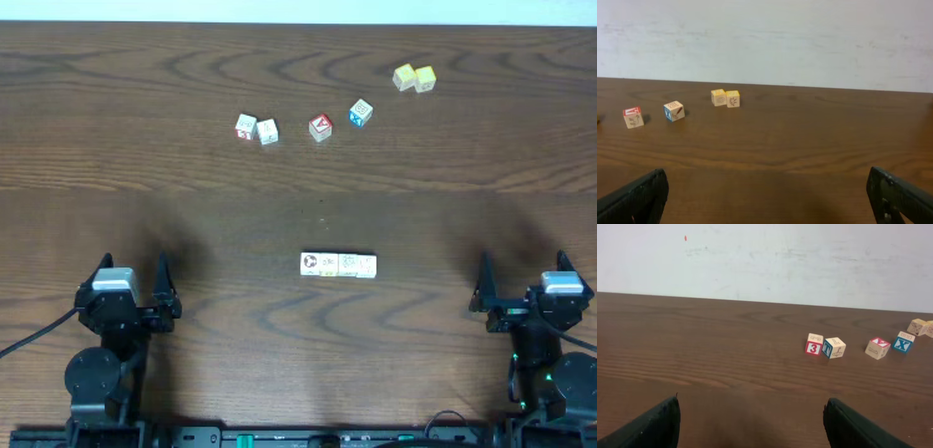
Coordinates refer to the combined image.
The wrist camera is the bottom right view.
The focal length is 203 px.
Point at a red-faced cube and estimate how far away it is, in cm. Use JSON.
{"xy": [877, 348], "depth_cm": 39.3}
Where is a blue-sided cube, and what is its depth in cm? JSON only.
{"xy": [903, 341], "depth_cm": 41.5}
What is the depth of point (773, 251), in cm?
52.9
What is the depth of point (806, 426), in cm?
27.1
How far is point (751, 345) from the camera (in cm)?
42.4
